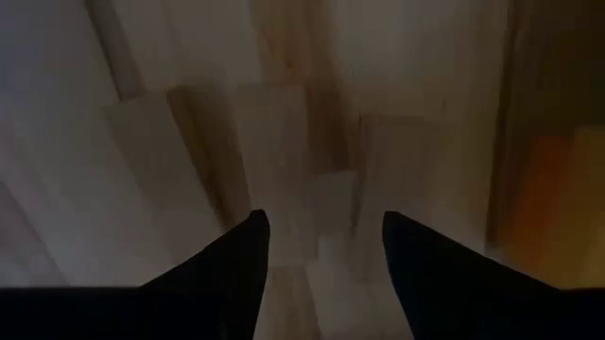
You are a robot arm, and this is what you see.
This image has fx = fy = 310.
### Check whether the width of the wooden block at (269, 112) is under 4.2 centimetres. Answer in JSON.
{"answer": true}

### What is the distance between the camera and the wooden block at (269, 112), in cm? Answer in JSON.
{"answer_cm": 11.6}

